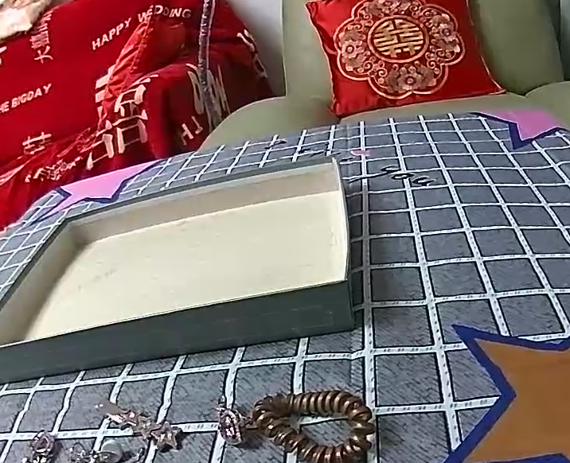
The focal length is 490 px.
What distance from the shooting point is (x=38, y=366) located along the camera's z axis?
1.008ft

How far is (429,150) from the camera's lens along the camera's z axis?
0.52 meters

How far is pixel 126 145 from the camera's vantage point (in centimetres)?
108.3

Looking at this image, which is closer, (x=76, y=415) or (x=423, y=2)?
(x=76, y=415)

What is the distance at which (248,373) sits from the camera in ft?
0.87

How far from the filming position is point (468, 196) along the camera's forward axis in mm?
410

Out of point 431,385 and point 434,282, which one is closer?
point 431,385

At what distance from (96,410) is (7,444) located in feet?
0.24

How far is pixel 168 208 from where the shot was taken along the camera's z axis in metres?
0.48

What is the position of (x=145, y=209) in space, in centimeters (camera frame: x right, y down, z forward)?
(-13.9, -2.7, 48.0)

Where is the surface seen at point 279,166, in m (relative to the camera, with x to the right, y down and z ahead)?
(-0.006, -0.061, 0.456)

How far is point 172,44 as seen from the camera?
1337 millimetres

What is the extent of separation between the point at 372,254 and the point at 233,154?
1.102ft

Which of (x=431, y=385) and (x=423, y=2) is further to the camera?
(x=423, y=2)

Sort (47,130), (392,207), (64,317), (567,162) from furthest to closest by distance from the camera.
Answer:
(47,130) → (567,162) → (392,207) → (64,317)

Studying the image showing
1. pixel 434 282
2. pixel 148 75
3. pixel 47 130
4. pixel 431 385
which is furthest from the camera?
pixel 47 130

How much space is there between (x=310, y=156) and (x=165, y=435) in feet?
1.27

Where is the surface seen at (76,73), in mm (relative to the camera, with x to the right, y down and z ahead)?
(-772, -619, 1641)

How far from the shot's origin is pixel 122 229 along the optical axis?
48.7cm

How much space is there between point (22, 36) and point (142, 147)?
3.523 feet

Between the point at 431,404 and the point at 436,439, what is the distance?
0.02 meters

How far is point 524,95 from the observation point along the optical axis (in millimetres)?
1068

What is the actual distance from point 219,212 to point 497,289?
27.5cm
